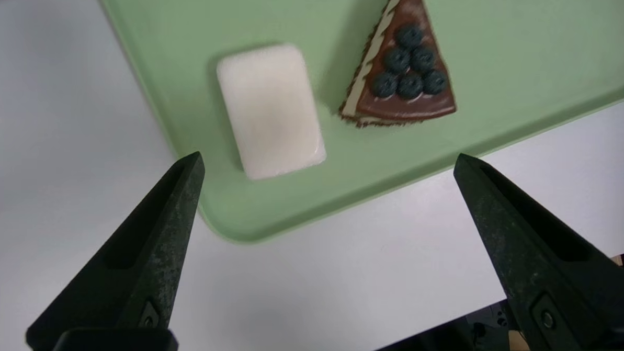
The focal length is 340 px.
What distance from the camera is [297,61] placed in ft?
0.733

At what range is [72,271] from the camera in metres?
0.263

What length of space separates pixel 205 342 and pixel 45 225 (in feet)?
0.520

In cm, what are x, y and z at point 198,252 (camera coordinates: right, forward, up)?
(-9.2, 27.0, -6.3)

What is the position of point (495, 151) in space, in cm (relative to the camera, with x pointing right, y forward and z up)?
(14.9, 27.6, 1.9)

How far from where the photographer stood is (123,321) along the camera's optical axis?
0.208 feet

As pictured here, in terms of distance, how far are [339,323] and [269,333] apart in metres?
0.062

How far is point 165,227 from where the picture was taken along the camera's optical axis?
8.5 cm

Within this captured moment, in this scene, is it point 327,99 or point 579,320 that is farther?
point 327,99

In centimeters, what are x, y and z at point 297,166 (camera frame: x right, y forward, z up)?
(-1.0, 23.7, 0.7)

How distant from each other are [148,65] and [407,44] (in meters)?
0.178

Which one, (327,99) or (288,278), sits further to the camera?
(288,278)

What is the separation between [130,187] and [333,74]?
178 millimetres

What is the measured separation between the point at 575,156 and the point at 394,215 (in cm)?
16.0

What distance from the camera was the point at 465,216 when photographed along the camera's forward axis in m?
0.286

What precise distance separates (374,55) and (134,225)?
0.581 ft

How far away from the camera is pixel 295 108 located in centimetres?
22.8

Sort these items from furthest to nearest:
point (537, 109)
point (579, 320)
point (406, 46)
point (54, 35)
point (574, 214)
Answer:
1. point (574, 214)
2. point (537, 109)
3. point (54, 35)
4. point (406, 46)
5. point (579, 320)

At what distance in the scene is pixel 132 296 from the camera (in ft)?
0.221

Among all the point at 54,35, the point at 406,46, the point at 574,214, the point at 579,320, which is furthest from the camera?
the point at 574,214

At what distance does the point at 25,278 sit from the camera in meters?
0.261

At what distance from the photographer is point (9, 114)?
238mm

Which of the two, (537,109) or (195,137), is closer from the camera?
(195,137)
